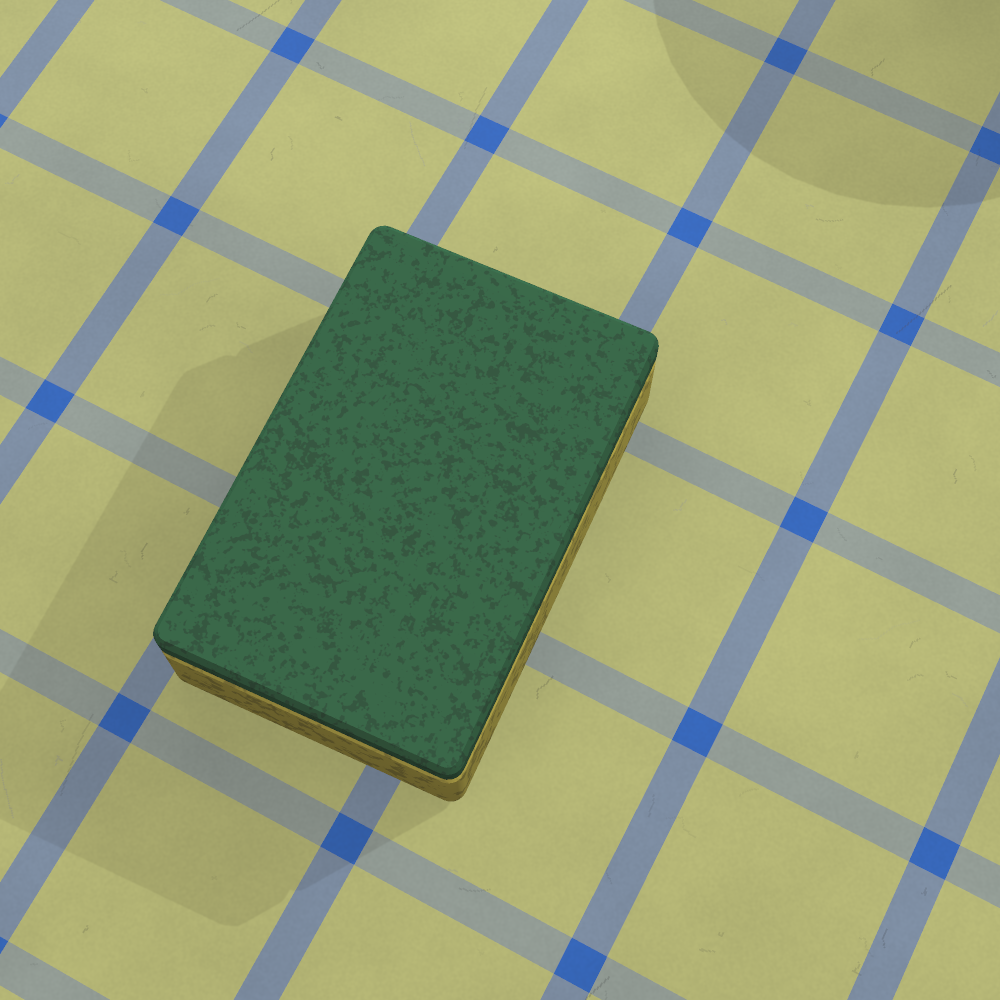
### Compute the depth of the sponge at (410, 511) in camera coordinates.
31.5 cm

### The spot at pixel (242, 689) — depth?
31.2 cm

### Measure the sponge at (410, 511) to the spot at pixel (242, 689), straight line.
4.3 cm

